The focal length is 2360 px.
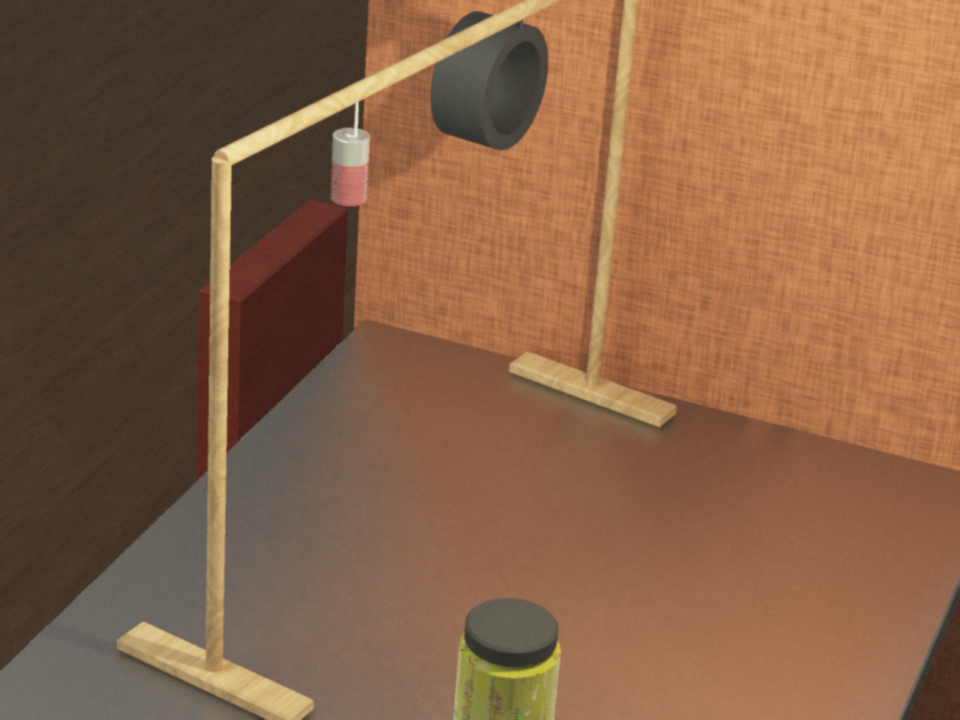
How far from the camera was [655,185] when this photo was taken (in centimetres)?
208.6

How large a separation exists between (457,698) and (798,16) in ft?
2.281

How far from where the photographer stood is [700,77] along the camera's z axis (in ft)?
6.645

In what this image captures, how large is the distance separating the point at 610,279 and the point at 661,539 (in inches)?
11.44

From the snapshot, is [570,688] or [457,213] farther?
[457,213]

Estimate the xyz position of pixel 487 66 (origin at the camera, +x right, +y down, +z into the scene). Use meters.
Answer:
(0.006, -0.226, 1.818)

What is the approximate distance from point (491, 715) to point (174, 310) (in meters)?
2.684

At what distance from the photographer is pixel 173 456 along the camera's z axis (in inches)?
147.44

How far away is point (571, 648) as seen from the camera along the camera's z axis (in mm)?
1816

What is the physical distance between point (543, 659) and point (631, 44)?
2.116 ft

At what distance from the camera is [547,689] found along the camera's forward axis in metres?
1.572

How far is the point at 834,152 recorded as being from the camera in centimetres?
200.7

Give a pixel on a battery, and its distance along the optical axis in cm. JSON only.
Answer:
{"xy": [349, 167], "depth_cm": 168.1}

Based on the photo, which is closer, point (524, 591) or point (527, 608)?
point (527, 608)

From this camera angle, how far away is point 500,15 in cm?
180.0

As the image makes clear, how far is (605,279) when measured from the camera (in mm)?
2104

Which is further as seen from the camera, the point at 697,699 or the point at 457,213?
the point at 457,213

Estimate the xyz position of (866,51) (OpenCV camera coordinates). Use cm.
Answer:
(32.0, -25.5, 195.8)
